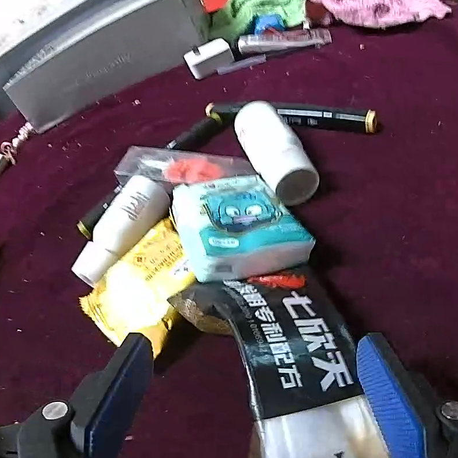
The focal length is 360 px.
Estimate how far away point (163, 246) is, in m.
0.191
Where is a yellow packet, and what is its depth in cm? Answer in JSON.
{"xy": [127, 300], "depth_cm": 17.9}
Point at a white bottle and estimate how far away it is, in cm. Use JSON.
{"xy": [143, 201], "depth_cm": 22.8}
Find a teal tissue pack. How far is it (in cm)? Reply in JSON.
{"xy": [233, 227], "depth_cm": 17.2}
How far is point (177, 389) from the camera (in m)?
0.172
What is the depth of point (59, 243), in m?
0.278
